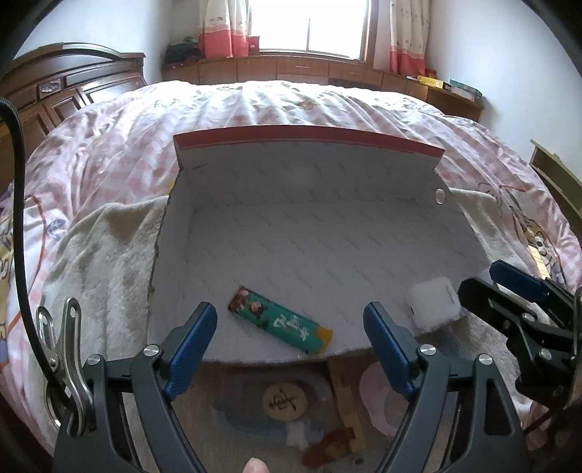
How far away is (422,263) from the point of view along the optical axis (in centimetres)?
20.5

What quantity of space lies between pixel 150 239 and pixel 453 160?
52.8 cm

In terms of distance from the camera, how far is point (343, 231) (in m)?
0.222

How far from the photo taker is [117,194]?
24.7 cm

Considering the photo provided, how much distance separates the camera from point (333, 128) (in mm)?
173

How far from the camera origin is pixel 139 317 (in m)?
0.153

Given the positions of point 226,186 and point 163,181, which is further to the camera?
point 163,181

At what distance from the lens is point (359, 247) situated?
21.2cm

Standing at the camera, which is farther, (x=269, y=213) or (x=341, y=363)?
(x=269, y=213)

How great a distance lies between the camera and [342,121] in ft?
1.254

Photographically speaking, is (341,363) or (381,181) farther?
(381,181)

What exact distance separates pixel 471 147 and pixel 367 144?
538 millimetres

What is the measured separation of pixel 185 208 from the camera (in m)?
0.193

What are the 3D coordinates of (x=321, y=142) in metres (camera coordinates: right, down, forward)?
(0.027, -0.091, 0.184)

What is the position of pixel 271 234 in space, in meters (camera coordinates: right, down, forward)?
(-0.019, -0.010, 0.214)

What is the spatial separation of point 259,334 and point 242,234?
0.318 feet

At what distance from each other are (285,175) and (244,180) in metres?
0.040
